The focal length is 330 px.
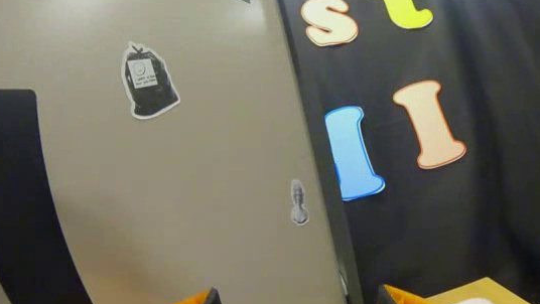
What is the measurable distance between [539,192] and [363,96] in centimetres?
60.9

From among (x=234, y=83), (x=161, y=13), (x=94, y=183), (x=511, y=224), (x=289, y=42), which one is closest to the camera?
(x=94, y=183)

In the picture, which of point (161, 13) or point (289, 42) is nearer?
point (161, 13)

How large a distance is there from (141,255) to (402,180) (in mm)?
802

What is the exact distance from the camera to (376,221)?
81.5 cm

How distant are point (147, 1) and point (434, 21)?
1.005 meters

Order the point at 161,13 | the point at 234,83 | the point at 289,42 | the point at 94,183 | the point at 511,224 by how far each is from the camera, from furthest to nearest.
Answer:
the point at 511,224, the point at 289,42, the point at 234,83, the point at 161,13, the point at 94,183

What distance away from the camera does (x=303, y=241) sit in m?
0.298

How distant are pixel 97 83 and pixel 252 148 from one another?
0.456 ft

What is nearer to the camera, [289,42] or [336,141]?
[289,42]

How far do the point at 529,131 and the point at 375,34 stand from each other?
1.873ft

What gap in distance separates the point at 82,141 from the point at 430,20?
1.081 meters

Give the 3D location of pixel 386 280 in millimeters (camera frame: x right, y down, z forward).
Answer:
(315, 407, 787)

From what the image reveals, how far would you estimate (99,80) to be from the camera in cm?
14.8

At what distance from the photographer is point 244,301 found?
21.0cm

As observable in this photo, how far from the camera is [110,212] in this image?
14.3cm

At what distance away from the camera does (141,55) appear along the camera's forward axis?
175mm

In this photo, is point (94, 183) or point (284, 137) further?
point (284, 137)

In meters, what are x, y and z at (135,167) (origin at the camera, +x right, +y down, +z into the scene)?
(-0.072, 0.010, 0.162)

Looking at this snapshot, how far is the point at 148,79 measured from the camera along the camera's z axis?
178mm

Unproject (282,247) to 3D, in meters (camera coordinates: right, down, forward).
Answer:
(0.010, 0.093, 0.267)

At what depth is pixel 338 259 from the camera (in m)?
0.356

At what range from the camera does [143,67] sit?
0.575 feet
